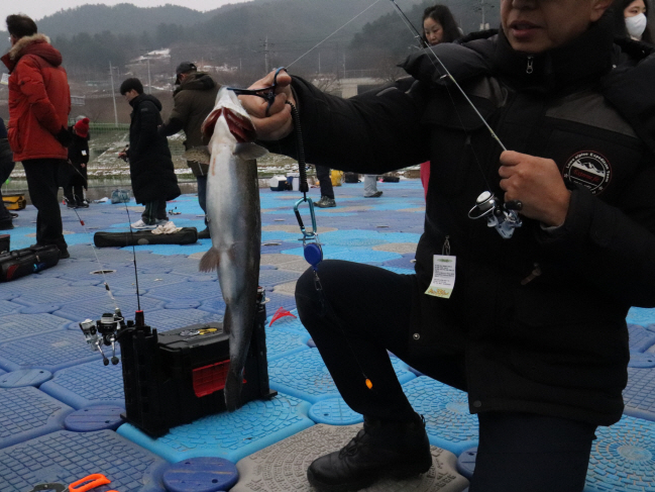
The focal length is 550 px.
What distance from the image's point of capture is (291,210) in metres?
11.0

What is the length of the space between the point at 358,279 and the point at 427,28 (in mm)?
3456

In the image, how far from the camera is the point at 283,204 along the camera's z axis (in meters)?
12.2

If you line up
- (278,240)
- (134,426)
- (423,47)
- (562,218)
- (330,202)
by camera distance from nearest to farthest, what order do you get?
(562,218) < (423,47) < (134,426) < (278,240) < (330,202)

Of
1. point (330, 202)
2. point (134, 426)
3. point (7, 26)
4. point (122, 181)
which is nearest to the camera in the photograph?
point (134, 426)

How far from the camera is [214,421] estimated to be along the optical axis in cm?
238

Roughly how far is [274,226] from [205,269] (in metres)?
7.23

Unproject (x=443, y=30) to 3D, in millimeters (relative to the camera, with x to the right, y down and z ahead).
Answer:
(975, -1805, 4572)

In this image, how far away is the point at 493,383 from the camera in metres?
1.56

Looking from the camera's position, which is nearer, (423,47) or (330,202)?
(423,47)

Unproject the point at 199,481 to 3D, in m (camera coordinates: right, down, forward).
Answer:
(-0.44, 0.81, 1.90)

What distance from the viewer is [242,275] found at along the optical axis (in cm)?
140

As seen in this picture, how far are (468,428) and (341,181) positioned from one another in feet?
53.6

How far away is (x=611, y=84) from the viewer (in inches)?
60.9

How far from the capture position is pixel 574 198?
1.38 metres

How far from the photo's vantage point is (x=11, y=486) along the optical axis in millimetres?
1887

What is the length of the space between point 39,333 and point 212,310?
1.11 metres

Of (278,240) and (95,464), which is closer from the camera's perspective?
(95,464)

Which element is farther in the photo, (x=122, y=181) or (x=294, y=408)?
(x=122, y=181)

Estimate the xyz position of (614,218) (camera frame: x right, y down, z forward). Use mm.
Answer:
(741, -70, 1399)

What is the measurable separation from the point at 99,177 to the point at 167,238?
20275 mm

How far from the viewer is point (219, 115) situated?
4.32 ft

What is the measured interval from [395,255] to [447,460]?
3.86m
